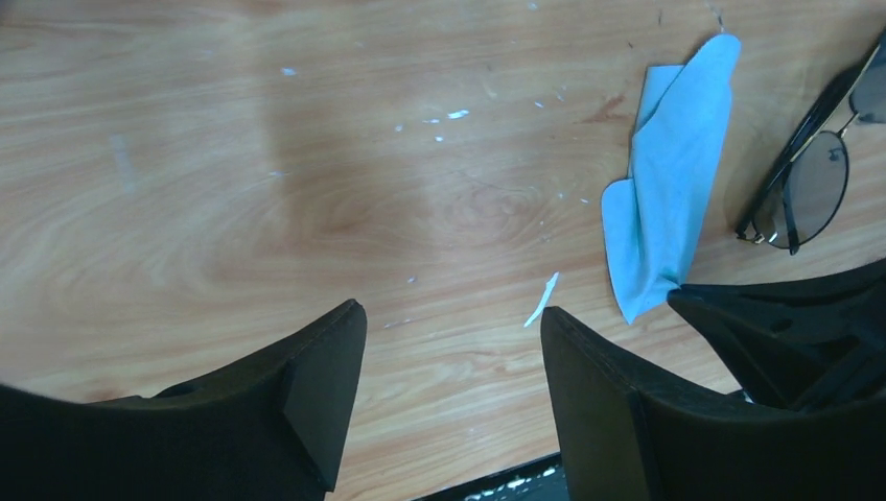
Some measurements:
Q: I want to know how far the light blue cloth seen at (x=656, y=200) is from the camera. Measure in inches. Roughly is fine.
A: 9 inches
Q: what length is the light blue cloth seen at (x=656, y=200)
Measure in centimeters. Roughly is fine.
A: 14 centimeters
